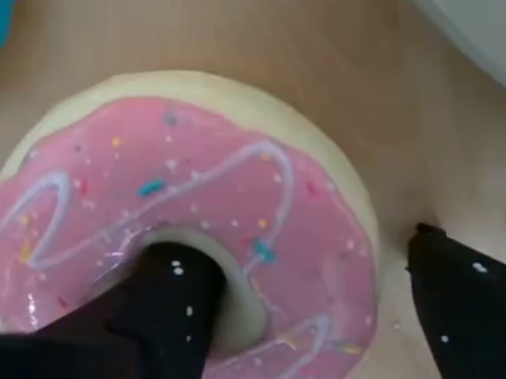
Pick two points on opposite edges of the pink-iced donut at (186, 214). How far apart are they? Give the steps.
Actual size ≈ 8.0 cm
Edges: (12, 155), (376, 317)
Apparent size = √((376 − 12)² + (317 − 155)²) = 398 px
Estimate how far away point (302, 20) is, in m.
0.091
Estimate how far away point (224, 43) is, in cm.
9.4
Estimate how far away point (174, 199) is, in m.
0.081
